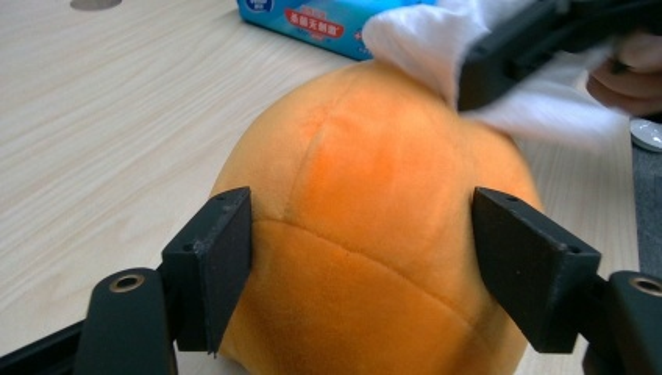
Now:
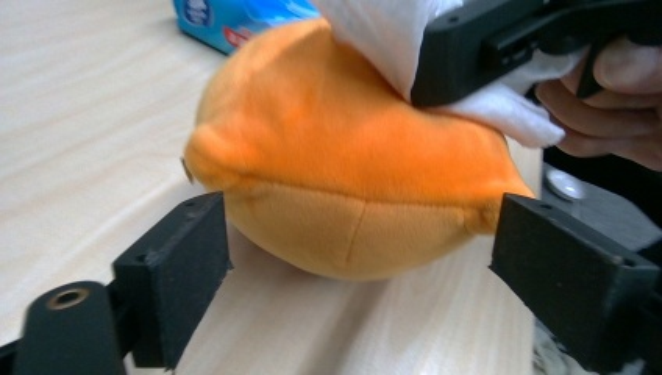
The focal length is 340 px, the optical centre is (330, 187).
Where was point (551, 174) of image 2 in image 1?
[634, 125]
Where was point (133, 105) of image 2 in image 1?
[218, 92]
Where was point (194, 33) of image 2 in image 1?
[256, 20]
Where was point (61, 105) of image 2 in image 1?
[161, 99]
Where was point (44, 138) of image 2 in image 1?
[154, 128]
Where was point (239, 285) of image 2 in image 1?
hidden
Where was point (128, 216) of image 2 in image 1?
hidden
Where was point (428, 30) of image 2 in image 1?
moved
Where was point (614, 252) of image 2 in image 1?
on the gripper
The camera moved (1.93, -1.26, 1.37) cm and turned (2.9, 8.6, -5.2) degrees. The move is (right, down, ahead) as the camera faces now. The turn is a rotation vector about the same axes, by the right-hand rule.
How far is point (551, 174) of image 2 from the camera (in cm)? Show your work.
Same point in image 1: (634, 125)
Lens distortion: small
Corrected for the turn = (634, 125) rotated by (-2.9, -8.6, 5.2) degrees = (554, 171)
Shift in x = 554 − 551 = 3 px, too small to triangulate
Depth by eye ≈ 140.1 cm
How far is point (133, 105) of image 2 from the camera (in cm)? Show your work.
Same point in image 1: (218, 92)
Lens distortion: small
Corrected for the turn = (218, 92) rotated by (-2.9, -8.6, 5.2) degrees = (169, 93)
Shift in x = 169 − 133 = 36 px
Pixels from centre = 169 − 330 = -161 px
Depth = (focal length × move right − pixels from centre × move ahead) / shift = (340 × 1.93 − (-161) × 1.37) / 36 = (656.2 − (-220.57)) / 36 = 876.77 / 36 = 24.4 cm
